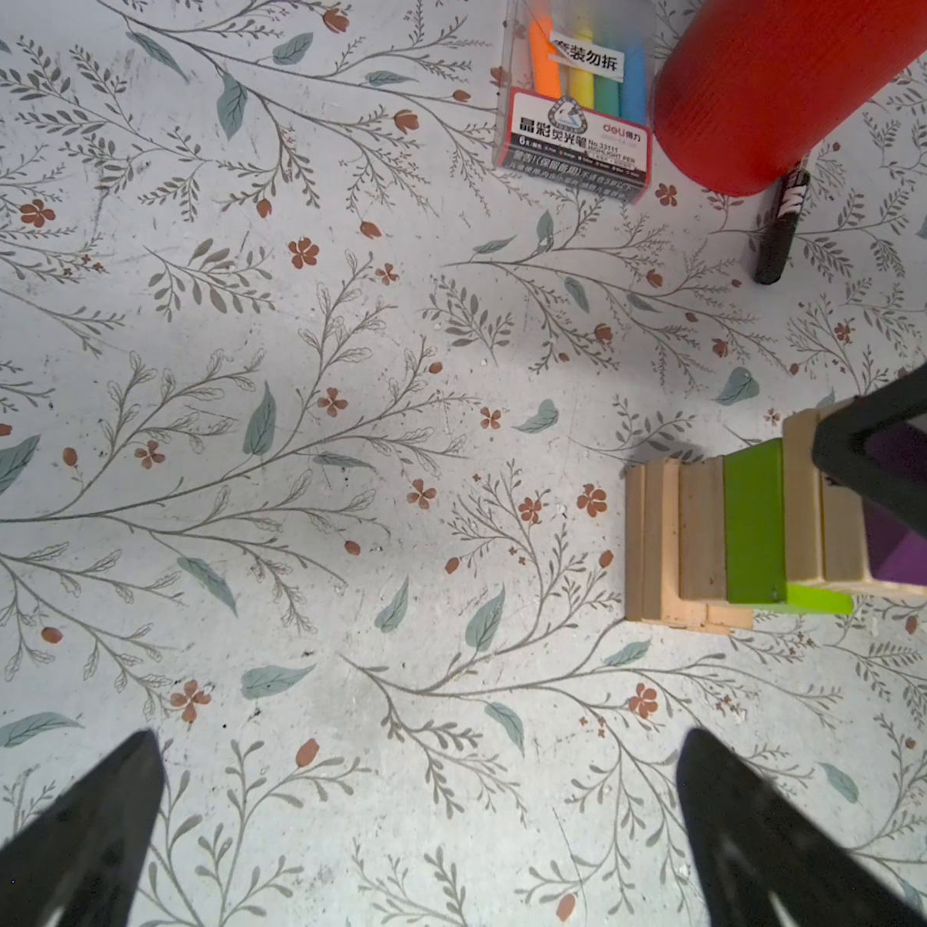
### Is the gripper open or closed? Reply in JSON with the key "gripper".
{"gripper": "open"}

### My fingers vs the dark purple brick at 913,558: how far apart, left to right (centimeters)? Roughly is fine.
To be in line with the dark purple brick at 913,558, the fingertips should slide 16 cm to the right.

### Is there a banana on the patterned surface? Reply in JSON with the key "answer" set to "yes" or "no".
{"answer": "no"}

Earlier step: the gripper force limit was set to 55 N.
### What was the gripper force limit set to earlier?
55 N

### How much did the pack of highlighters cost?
Can't tell from the photo.

### How far must the jaws travel forward to reach the level of the lime-green brick at 756,522 (centimeters)? Roughly is fine.
The approach depth from the fingertips to the lime-green brick at 756,522 is about 11 cm.

### gripper-frame offset to the black marker pen at 783,225 (centimeters)? Roughly is fine.
My fingers reach the black marker pen at 783,225 once I move 24 cm to the right, 7 cm up and 30 cm forward.

### the depth at the dark purple brick at 913,558 (centimeters)? Roughly is fine.
The distance from the camera to the dark purple brick at 913,558 is 17 cm.

